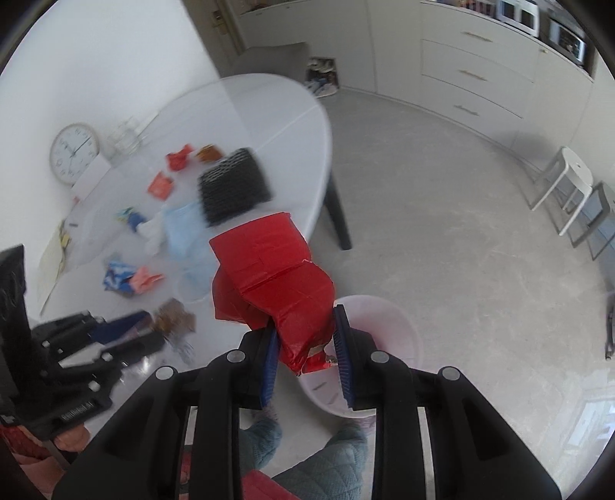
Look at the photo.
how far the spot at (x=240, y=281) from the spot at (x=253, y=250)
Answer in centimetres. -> The distance from the spot at (x=240, y=281) to the spot at (x=253, y=250) is 1.6 centimetres.
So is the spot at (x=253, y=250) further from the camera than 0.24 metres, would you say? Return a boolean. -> false
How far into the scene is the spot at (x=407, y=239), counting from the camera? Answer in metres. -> The spot at (x=407, y=239) sits 1.046 metres from the camera.
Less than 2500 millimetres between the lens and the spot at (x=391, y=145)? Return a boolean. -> true
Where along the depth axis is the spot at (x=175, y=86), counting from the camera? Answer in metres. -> The spot at (x=175, y=86) sits 0.744 metres from the camera.
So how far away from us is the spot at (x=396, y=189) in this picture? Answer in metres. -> Measured from the camera, the spot at (x=396, y=189) is 1.184 metres away.
